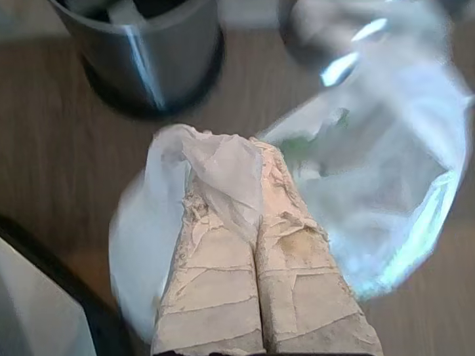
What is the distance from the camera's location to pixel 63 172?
2.180ft

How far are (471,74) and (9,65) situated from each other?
0.793 metres

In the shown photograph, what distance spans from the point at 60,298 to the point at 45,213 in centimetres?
27.1

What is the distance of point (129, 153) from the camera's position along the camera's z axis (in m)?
0.681

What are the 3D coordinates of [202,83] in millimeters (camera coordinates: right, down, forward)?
(-58, -149, 672)

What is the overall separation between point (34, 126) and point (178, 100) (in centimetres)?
24.1

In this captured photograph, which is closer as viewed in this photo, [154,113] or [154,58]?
[154,58]

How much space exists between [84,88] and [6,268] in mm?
362

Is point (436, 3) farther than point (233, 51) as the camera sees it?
No

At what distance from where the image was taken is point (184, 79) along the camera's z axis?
586 millimetres

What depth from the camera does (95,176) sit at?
0.670 metres

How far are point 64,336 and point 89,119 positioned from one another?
0.367m

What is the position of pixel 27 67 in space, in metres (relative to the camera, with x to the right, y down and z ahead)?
(-0.348, -0.182, 0.675)

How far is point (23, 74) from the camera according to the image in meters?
0.673

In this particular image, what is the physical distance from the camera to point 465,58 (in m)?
0.778

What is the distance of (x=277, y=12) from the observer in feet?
2.420

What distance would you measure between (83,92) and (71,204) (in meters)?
0.184

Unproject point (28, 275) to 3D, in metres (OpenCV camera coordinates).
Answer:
(-0.214, 0.100, 0.416)

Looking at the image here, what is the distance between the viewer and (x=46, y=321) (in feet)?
1.386

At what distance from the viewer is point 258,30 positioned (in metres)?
0.730
